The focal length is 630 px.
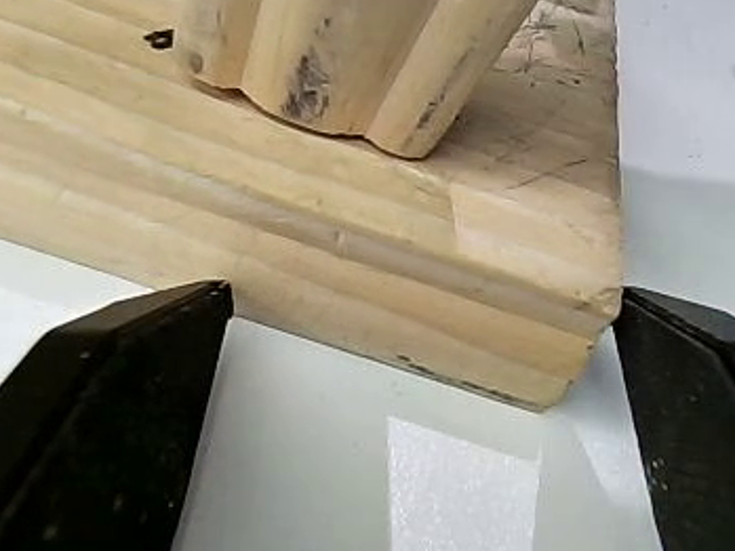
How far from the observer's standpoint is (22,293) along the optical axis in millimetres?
107

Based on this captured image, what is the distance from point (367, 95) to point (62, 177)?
0.149ft

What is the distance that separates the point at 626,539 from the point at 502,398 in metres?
0.028

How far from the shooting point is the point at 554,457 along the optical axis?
0.105 metres

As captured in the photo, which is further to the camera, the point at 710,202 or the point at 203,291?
the point at 710,202

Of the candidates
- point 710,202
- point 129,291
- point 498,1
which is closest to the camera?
point 498,1

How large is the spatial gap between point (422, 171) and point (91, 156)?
0.047 metres

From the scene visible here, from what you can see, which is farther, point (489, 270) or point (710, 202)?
point (710, 202)

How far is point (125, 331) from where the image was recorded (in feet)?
0.245

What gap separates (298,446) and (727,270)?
10.1 cm

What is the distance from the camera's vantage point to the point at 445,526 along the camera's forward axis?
9.5 cm

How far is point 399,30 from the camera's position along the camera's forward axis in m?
0.090

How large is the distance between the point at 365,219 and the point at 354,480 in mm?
40

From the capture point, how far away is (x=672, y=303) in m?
0.084

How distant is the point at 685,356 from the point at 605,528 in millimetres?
39

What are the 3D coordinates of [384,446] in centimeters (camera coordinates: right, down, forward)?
(0.3, 2.7, 10.3)

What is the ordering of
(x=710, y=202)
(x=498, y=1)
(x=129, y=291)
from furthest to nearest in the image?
(x=710, y=202) → (x=129, y=291) → (x=498, y=1)

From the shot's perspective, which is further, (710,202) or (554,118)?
(710,202)

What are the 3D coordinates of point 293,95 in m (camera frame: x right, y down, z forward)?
(-0.011, -0.026, 0.094)

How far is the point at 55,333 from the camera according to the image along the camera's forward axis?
7.4cm

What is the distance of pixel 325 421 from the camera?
105 millimetres

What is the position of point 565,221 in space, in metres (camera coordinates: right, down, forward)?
(0.030, -0.008, 0.094)

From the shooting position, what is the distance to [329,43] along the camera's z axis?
0.298ft
